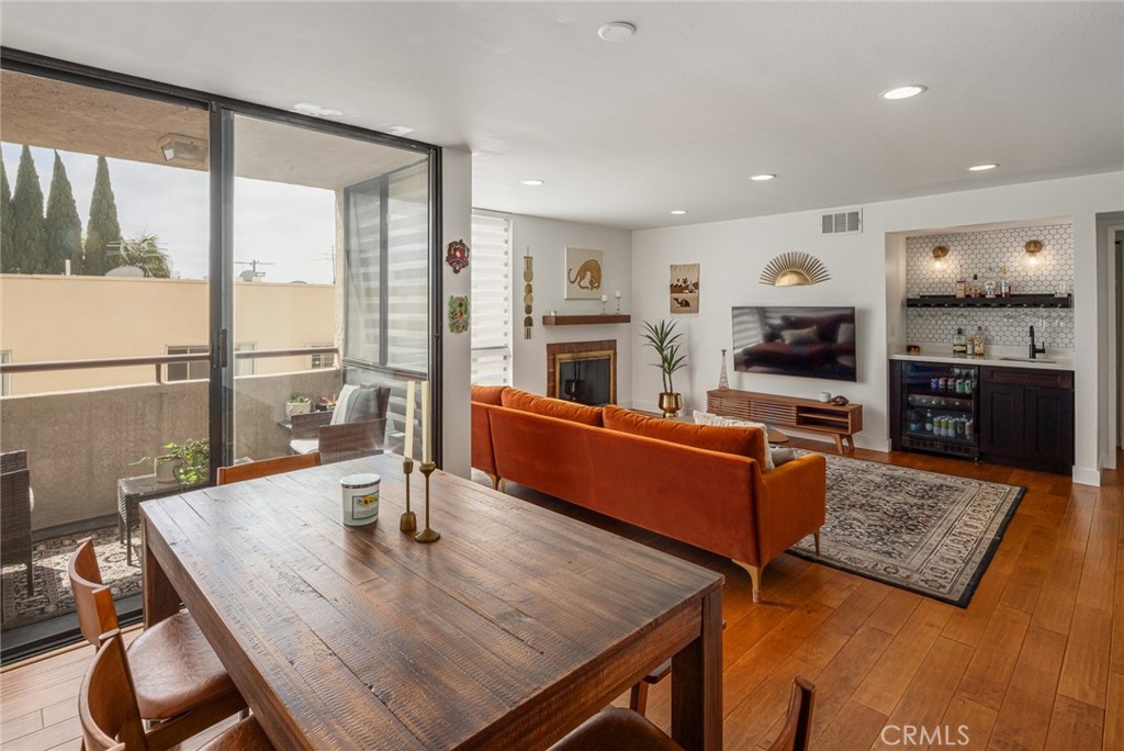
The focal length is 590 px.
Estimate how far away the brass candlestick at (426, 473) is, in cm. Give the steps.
Opposite edges: (427, 462), (427, 544)
Real size ~ 22.6 cm
Size in the image = 544 - 462 = 82 px
Depth = focal length * real size / size in the image = 590 * 22.6 / 82 = 162.6 cm
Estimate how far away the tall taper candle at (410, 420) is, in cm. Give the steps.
Opposite edges: (412, 380), (408, 459)
Real size ~ 23.5 cm
Size in the image = sqrt((412 - 408)**2 + (459 - 380)**2) = 79 px
Depth = focal length * real size / size in the image = 590 * 23.5 / 79 = 175.5 cm
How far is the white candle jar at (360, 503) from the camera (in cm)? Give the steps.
Opposite edges: (360, 473), (360, 526)
Real size ~ 15.7 cm
Size in the image = 526 - 473 = 53 px
Depth = focal length * real size / size in the image = 590 * 15.7 / 53 = 174.8 cm
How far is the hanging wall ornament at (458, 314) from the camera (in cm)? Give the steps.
Opposite edges: (459, 295), (459, 333)
Real size ~ 24.9 cm
Size in the image = 333 - 295 = 38 px
Depth = focal length * real size / size in the image = 590 * 24.9 / 38 = 386.6 cm
